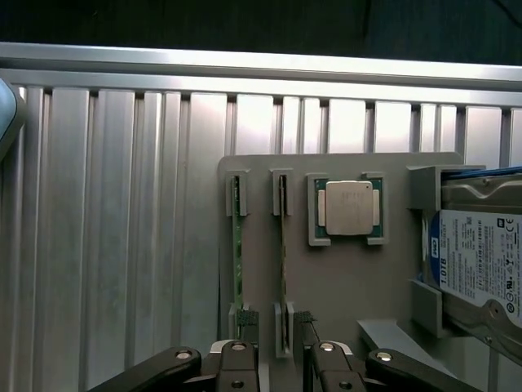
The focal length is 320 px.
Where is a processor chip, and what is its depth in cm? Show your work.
Position in the image: (348, 199)
Opposite edges: (348, 180), (350, 234)
Span in pixels = sqrt((350 - 348)^2 + (234 - 180)^2) = 54 px
Real span ≈ 4.3 cm
Distance = focal length * real span / span in pixels = 320 * 4.3 / 54 = 25.5 cm
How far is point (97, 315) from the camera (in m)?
0.273
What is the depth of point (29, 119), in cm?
27.3
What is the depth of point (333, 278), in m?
0.268
